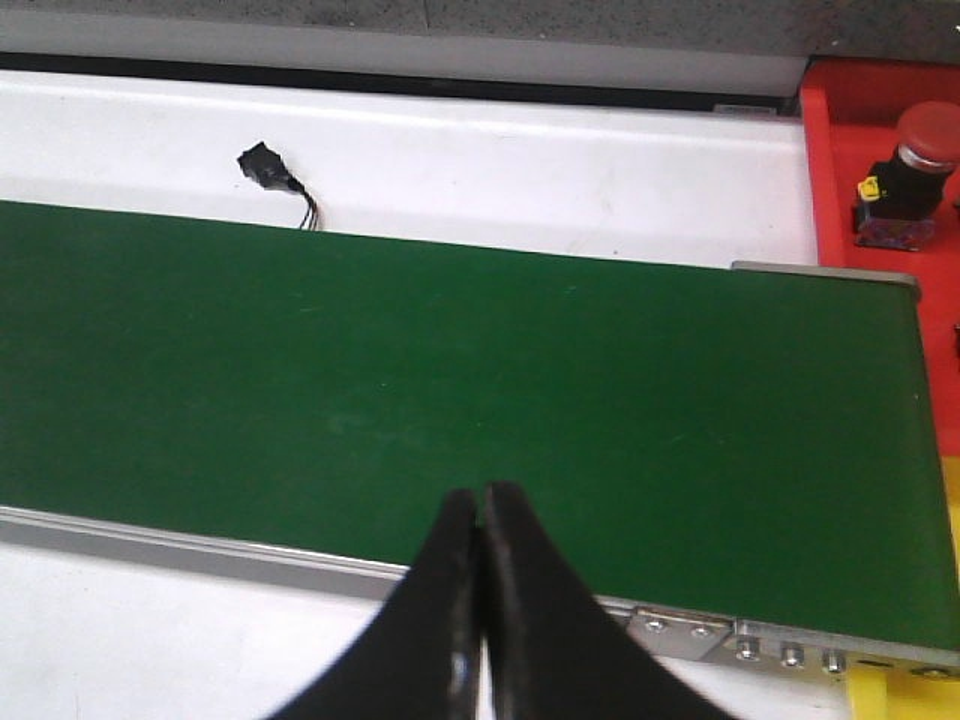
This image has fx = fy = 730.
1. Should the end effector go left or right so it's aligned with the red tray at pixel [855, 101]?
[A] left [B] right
[B] right
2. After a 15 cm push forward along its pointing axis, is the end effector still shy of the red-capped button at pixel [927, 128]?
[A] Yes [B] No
[A] Yes
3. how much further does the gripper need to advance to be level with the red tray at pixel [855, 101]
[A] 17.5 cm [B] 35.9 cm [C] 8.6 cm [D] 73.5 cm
[B] 35.9 cm
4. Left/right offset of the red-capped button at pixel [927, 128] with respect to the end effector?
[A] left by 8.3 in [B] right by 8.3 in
[B] right by 8.3 in
